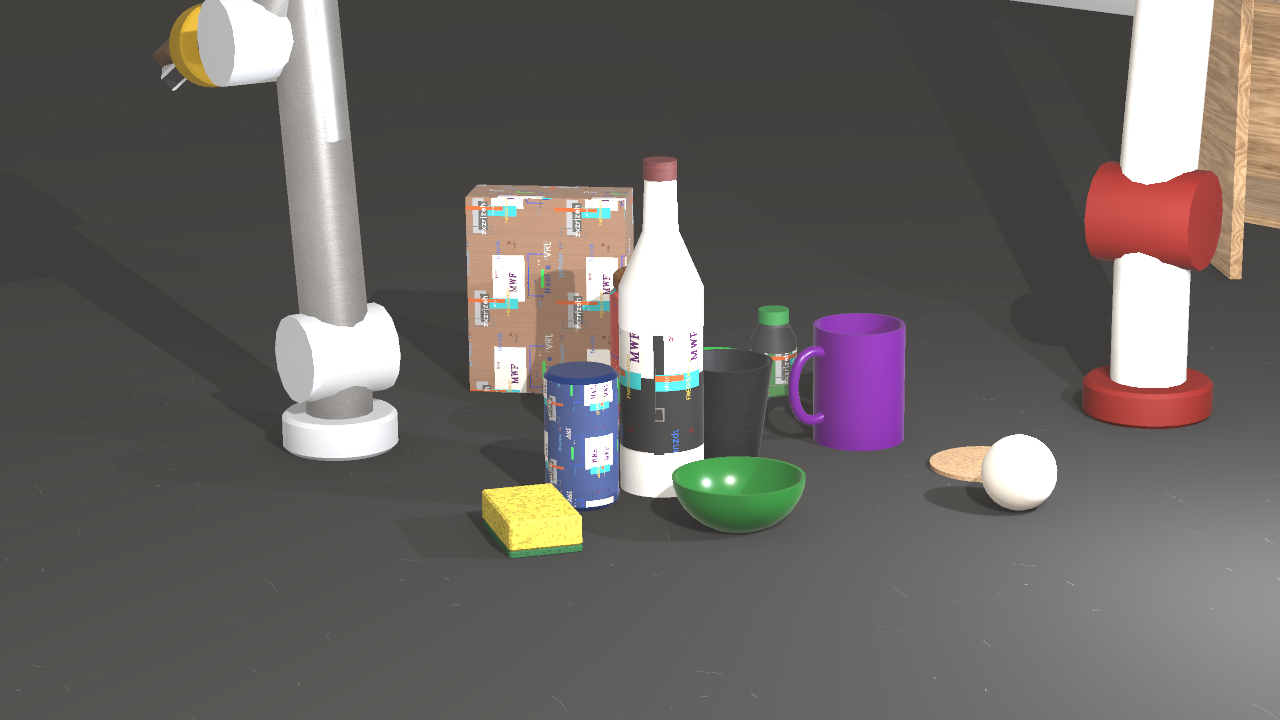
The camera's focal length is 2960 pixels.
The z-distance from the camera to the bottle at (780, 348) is 2.9 meters.
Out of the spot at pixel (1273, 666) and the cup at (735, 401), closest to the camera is the spot at pixel (1273, 666).
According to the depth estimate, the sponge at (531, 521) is 2.5 meters from the camera.
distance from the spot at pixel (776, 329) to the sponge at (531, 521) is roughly 0.5 meters
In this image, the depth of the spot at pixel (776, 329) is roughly 2.9 meters.
